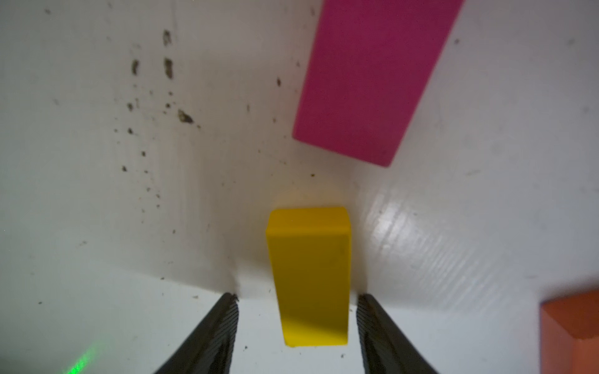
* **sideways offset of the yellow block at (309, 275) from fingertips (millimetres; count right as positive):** 4
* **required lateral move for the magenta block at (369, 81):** right
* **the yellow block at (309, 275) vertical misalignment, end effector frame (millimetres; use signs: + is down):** -28
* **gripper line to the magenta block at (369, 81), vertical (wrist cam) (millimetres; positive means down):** -87
